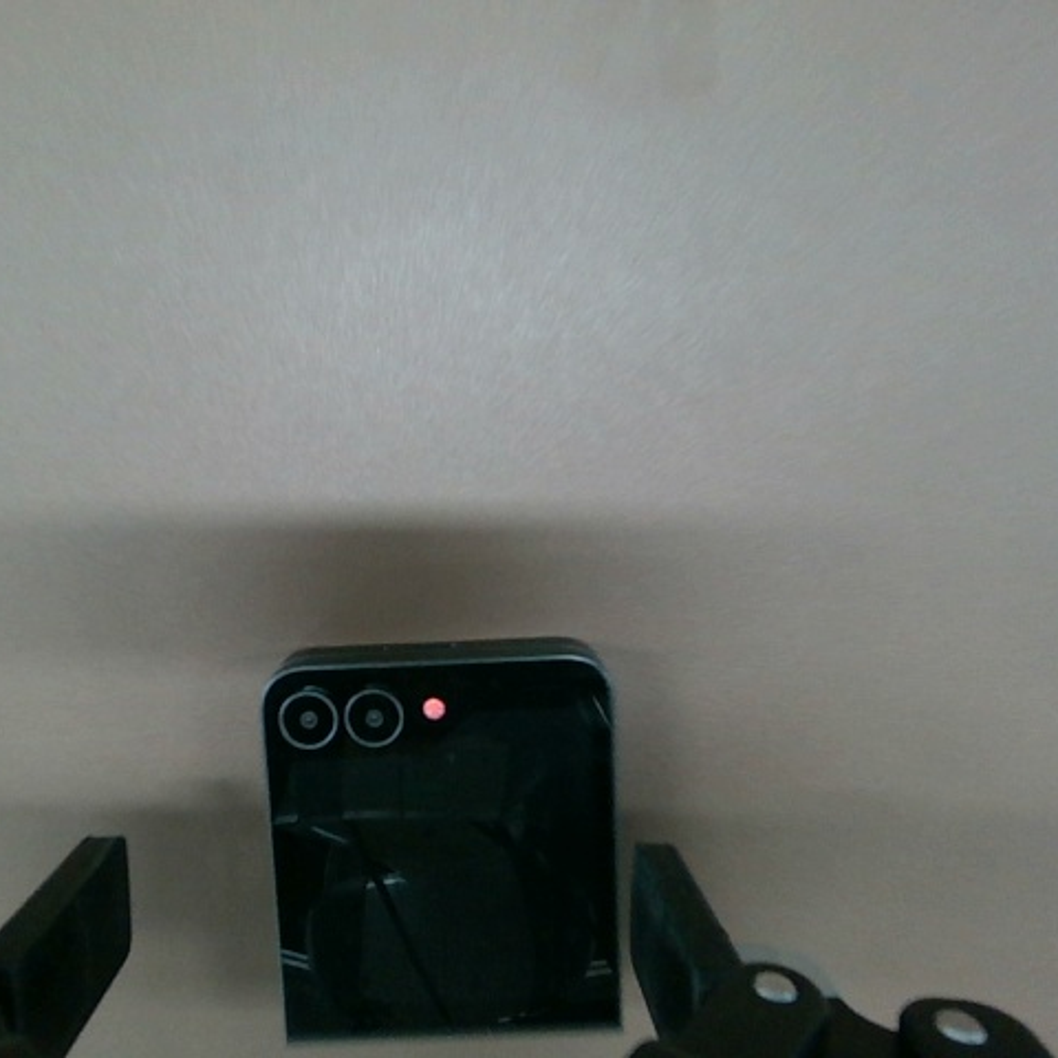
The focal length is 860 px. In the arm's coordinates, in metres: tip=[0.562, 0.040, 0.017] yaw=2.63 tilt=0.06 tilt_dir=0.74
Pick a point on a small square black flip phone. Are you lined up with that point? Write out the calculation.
Small square black flip phone: at (441, 799)
Spot straight below the gripper: (383, 860)
Error right in the image ~ 0.012 m
Error up in the image ~ 0.012 m
Image right, in the arm's axes = (cos(yaw), sin(yaw)) = (cos(2.63), sin(2.63)) = (-0.872, 0.490)
Image up, in the arm's axes = (-sin(yaw), cos(yaw)) = (-0.490, -0.872)
Move = error right * image right + error up * image up = 0.012 * (-0.872, 0.490) + 0.012 * (-0.490, -0.872) = (-0.016, -0.005) m
Goal = tip + move = (0.562, 0.040) + (-0.016, -0.005) = (0.546, 0.035) m
Length of the move = sqrt((-0.016)**2 + (-0.005)**2) = 0.017 m
Lined up (within 0.02 m)? 0.017 < 0.02, so yes
